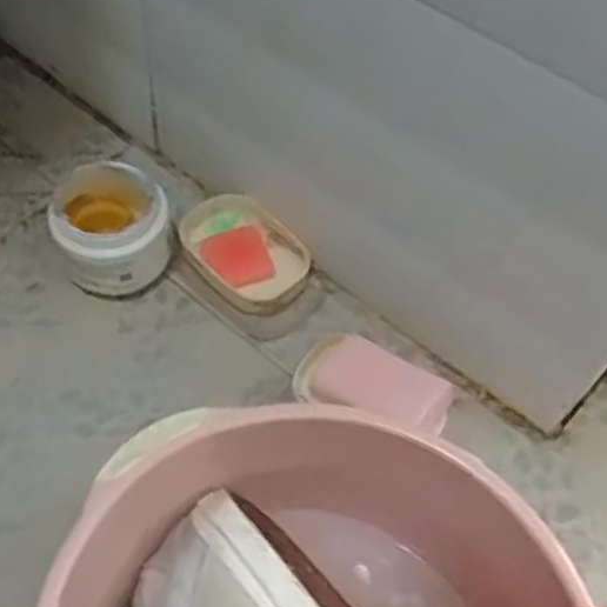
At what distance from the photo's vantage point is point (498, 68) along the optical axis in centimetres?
47.4

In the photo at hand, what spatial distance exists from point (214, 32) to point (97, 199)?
187 millimetres

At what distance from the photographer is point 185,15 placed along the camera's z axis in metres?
0.64

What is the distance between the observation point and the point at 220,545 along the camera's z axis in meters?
0.48

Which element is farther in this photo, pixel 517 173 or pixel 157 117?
pixel 157 117

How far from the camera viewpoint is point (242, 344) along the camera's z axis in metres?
0.69

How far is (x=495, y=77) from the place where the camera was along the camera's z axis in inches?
18.90

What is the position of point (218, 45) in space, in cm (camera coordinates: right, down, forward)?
(-6.8, -20.4, 63.5)

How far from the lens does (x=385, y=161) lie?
582 millimetres

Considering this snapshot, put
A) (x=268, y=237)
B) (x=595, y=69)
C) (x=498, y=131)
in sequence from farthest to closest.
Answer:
(x=268, y=237) > (x=498, y=131) > (x=595, y=69)

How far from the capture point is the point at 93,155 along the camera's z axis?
2.673 ft

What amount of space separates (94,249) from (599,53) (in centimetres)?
40.8

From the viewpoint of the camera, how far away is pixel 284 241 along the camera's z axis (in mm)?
741

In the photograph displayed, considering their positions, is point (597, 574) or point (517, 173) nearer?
point (517, 173)

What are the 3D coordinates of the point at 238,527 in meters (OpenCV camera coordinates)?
(-0.040, 0.137, 0.487)

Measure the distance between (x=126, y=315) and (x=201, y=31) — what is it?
0.25m

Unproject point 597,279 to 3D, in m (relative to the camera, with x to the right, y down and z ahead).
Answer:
(0.198, -0.016, 0.560)

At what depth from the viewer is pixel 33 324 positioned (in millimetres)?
695

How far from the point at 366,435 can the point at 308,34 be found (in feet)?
0.90

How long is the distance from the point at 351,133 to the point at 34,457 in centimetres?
35.0

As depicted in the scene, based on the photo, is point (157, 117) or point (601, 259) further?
point (157, 117)

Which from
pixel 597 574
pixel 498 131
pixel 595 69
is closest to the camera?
pixel 595 69

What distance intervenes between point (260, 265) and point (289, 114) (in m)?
0.17
